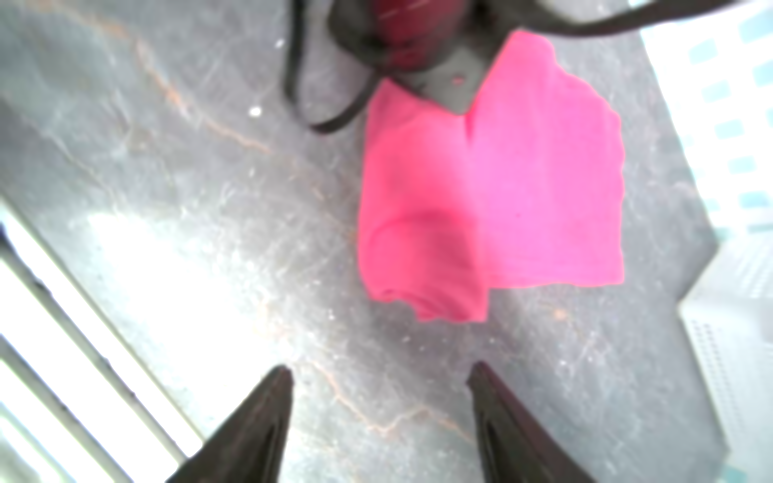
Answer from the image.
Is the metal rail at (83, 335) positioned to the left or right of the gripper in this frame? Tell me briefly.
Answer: Left.
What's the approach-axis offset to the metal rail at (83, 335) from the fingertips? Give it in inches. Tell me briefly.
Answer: 2.6 inches forward.
